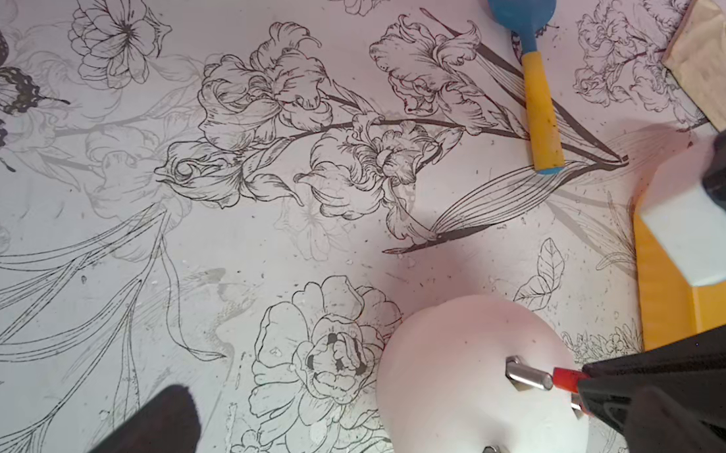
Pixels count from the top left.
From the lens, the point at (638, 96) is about 42.5 centimeters away.
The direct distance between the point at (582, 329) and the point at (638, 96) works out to 23.8 centimeters.
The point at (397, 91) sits 34.4 centimeters from the camera.
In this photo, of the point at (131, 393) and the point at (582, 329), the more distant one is the point at (582, 329).
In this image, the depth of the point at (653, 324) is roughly 37.6 centimeters.
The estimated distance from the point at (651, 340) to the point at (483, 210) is 19.1 centimeters.
